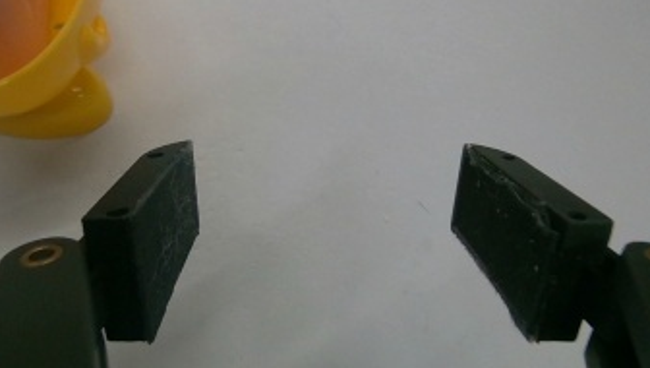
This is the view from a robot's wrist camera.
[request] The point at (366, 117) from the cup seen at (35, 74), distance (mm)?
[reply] 127 millimeters
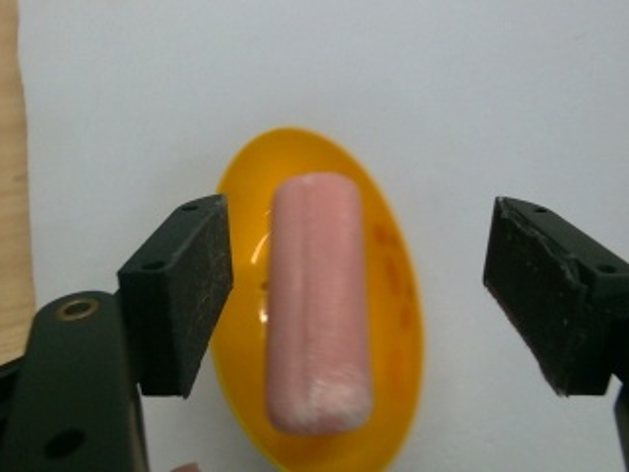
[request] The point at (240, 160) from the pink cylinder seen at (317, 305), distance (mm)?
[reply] 70 millimeters
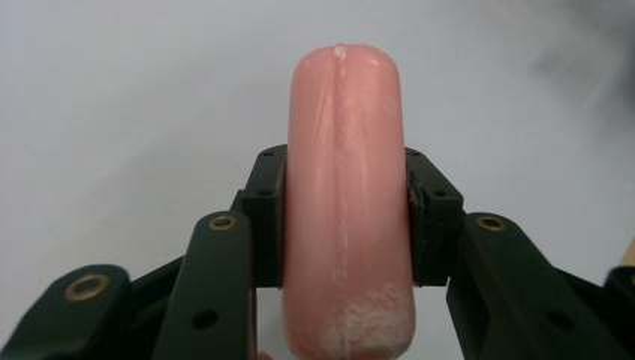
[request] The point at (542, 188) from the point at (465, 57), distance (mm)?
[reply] 103 millimeters
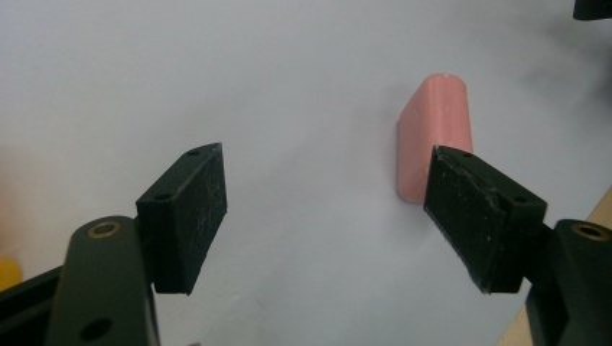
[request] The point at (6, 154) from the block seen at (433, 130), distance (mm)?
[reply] 270 millimeters
